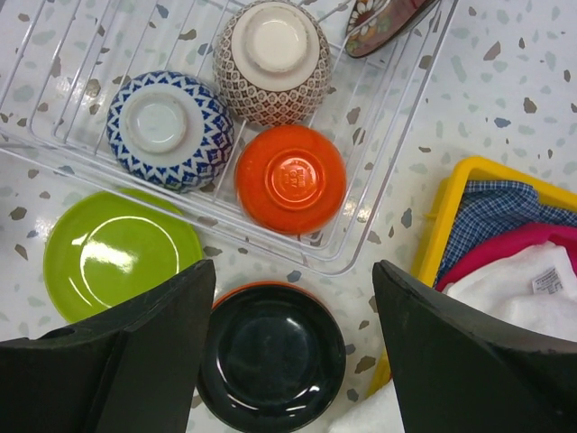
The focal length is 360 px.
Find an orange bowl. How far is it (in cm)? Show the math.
Location: (291, 173)
Endpoints: (241, 154), (339, 203)
Size in the image = sqrt((339 - 241)**2 + (203 - 154)**2) = 110 px
Actual size ~ 9.8 cm
Distance from the camera = focal length * actual size / size in the image = 360 * 9.8 / 110 = 32.1 cm
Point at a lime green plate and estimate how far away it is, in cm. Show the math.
Location: (113, 248)
Endpoints: (45, 279), (171, 216)
Size in the image = sqrt((171 - 45)**2 + (279 - 216)**2) = 141 px
Actual size ~ 13.2 cm
Distance from the camera = focal length * actual size / size in the image = 360 * 13.2 / 141 = 33.7 cm
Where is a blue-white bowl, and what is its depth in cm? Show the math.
Location: (169, 125)
Endpoints: (110, 108), (230, 150)
Size in the image = sqrt((230 - 110)**2 + (150 - 108)**2) = 127 px
Actual size ~ 10.6 cm
Distance from the camera = focal length * actual size / size in the image = 360 * 10.6 / 127 = 30.0 cm
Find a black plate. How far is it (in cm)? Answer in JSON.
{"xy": [273, 365], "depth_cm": 35.9}
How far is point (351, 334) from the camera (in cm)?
38.5
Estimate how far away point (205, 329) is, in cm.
13.1
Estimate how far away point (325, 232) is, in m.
0.380
